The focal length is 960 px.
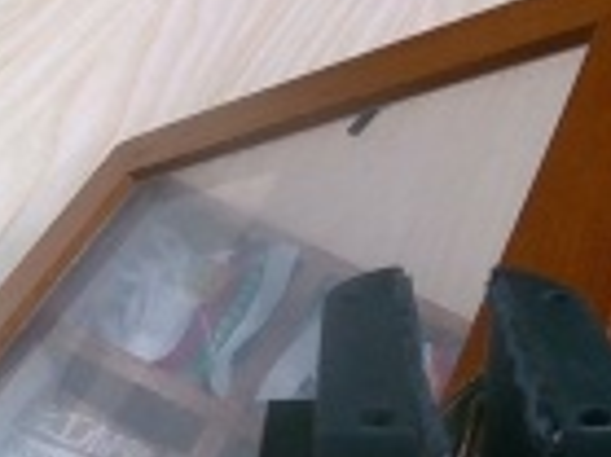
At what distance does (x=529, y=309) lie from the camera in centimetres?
9.9

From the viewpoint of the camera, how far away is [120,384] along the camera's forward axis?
22.7 centimetres

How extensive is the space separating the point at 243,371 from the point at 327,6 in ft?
0.987

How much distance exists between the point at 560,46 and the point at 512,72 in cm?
1.3

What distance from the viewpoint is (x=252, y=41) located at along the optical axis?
44.0 centimetres

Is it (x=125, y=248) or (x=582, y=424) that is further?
(x=125, y=248)

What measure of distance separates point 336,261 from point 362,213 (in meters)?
0.013

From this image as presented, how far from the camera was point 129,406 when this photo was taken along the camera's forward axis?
0.718 feet

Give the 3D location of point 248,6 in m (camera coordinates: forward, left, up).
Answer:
(0.455, 0.026, 0.103)

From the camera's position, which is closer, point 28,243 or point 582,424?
point 582,424

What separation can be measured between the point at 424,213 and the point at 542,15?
5.3cm

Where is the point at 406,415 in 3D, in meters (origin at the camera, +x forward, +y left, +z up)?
(0.080, -0.009, -0.016)

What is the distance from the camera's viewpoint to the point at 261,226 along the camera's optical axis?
0.237 metres

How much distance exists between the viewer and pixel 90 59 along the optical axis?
414 mm

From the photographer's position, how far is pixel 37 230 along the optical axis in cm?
35.5

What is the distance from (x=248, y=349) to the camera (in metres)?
0.205

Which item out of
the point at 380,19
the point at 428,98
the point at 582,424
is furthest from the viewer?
the point at 380,19

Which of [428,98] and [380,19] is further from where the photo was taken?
[380,19]

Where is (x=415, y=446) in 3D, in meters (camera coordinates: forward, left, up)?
(0.078, -0.009, -0.018)

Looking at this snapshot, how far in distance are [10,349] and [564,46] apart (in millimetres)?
170

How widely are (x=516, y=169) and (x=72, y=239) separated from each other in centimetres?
15.7

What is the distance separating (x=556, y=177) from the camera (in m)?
0.163

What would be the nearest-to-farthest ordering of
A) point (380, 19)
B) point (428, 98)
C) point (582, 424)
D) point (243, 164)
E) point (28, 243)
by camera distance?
point (582, 424)
point (428, 98)
point (243, 164)
point (28, 243)
point (380, 19)
